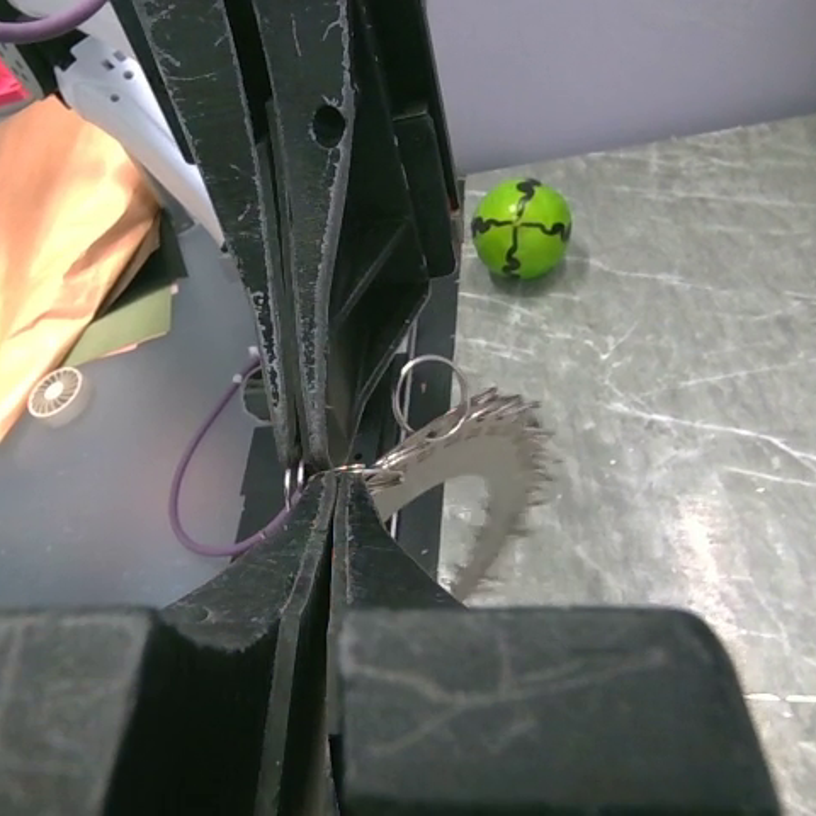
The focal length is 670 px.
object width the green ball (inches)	3.1
